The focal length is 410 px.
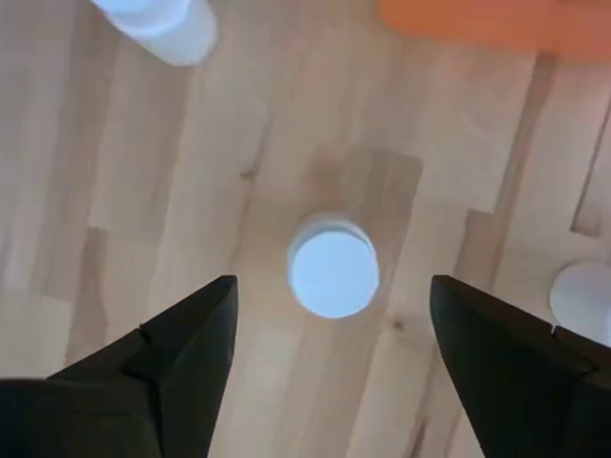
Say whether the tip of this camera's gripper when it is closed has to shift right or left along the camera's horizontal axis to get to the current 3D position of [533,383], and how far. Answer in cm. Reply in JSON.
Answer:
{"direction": "right", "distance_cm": 2.7}

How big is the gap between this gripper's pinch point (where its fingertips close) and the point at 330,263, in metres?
0.063

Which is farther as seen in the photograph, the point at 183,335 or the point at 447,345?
the point at 447,345

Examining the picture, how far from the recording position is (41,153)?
234 mm

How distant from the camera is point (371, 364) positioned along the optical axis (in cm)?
24.2

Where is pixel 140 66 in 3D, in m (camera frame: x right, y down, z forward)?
(-0.091, -0.089, 0.227)

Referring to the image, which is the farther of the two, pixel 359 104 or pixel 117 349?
pixel 359 104

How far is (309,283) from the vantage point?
0.174 m

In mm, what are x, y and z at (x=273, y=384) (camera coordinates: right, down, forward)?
(-19, 92, 245)

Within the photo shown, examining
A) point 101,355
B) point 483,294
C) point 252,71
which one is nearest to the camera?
point 101,355

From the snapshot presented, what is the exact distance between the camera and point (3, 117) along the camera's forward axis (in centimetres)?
23.2

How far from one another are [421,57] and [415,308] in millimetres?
138

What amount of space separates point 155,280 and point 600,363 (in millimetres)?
222

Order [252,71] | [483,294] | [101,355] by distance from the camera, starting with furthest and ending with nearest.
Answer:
[252,71] → [483,294] → [101,355]

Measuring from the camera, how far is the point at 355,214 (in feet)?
0.762

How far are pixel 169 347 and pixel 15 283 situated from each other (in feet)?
0.758

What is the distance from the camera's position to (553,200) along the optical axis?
0.228 meters

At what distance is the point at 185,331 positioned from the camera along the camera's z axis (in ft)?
0.244

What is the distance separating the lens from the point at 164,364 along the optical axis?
0.209ft

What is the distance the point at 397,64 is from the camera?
0.729ft

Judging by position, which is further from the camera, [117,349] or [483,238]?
[483,238]

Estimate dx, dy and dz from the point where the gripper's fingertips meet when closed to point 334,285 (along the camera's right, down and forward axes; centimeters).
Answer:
(0.2, 0.5, 6.4)

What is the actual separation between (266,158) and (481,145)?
118 mm

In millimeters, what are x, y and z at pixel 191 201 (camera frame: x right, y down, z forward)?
(-64, -15, 234)

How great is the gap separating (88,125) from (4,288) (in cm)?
11.0

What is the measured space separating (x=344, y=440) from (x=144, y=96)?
0.231 meters

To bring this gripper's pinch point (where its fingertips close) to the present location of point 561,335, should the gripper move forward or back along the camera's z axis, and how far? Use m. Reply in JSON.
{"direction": "back", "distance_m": 0.038}
